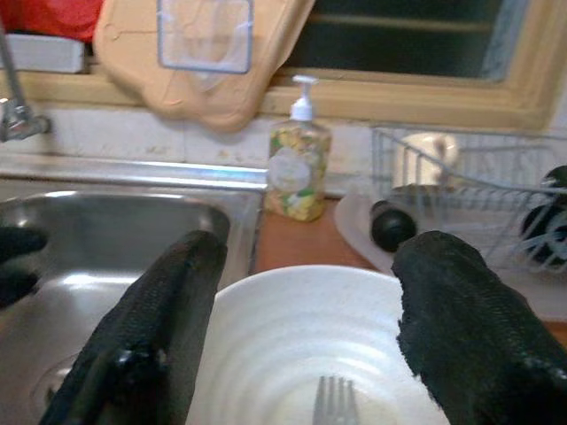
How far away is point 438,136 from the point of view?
0.46 m

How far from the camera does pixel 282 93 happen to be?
56.2 centimetres

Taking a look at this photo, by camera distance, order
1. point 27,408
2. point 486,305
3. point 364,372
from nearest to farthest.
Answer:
point 486,305
point 364,372
point 27,408

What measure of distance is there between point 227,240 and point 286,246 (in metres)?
0.07

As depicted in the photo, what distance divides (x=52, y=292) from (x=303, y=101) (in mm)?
457

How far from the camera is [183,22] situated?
0.48 m

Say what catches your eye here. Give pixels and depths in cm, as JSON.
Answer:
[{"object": "fork", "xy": [336, 403], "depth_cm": 20.3}]

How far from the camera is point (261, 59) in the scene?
0.52m

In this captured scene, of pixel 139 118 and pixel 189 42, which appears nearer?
pixel 189 42

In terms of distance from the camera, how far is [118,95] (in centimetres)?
57.8

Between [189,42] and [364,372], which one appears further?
[189,42]

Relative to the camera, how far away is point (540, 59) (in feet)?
1.79

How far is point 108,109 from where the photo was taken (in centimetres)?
58.0

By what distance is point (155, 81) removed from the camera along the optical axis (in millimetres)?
548

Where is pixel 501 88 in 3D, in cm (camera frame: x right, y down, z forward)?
(37.1, -19.9, 59.3)

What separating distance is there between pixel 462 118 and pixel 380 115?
131mm

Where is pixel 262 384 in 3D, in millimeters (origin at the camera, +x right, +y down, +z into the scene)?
(-11, 102, 205)

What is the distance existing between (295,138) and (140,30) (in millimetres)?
299
